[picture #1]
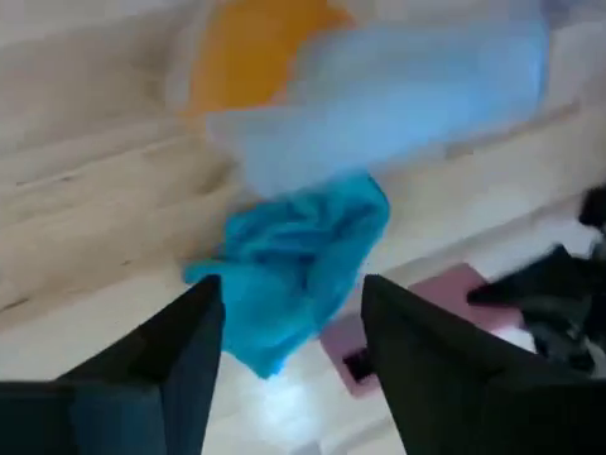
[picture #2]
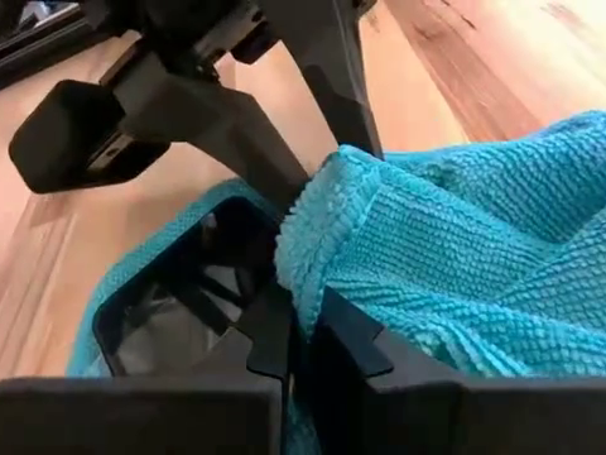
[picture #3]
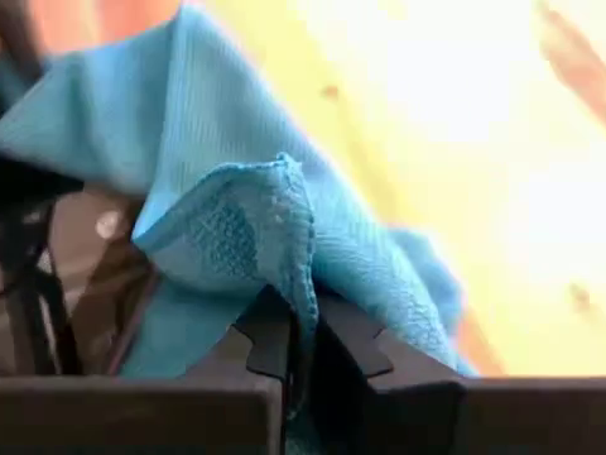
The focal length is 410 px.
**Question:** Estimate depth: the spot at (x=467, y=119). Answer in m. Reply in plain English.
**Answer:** The camera is separated from the spot at (x=467, y=119) by 0.202 metres.

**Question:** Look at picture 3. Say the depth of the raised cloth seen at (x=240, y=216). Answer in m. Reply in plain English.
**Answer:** Along the camera's viewing axis, the raised cloth seen at (x=240, y=216) is 0.102 metres out.

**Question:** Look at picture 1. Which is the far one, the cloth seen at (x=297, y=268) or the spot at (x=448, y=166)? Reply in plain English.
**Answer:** Of the cloth seen at (x=297, y=268) and the spot at (x=448, y=166), the more distant from the viewpoint is the spot at (x=448, y=166).

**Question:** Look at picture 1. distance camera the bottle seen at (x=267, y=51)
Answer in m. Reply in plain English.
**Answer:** The z-distance from the camera to the bottle seen at (x=267, y=51) is 0.315 metres.

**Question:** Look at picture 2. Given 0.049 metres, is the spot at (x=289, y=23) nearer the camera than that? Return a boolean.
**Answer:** false

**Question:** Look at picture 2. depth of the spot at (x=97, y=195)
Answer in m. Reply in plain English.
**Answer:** The camera's distance to the spot at (x=97, y=195) comes out to 0.211 metres.

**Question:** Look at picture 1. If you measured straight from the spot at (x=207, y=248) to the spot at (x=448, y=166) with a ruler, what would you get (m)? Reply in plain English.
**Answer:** The distance of the spot at (x=207, y=248) from the spot at (x=448, y=166) is about 0.259 metres.

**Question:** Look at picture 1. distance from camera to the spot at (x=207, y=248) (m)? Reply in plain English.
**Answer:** Measured from the camera, the spot at (x=207, y=248) is 0.350 metres away.

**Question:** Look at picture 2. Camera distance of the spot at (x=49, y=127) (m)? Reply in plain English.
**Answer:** The spot at (x=49, y=127) is at a depth of 0.136 metres.

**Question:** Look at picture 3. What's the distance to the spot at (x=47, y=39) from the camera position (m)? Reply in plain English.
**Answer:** The spot at (x=47, y=39) is at a depth of 0.186 metres.

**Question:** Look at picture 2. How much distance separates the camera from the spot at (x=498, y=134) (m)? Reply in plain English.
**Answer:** The spot at (x=498, y=134) lies at roughly 0.153 metres from the camera.

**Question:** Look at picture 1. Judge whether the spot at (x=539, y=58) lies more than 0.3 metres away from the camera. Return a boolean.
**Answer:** true

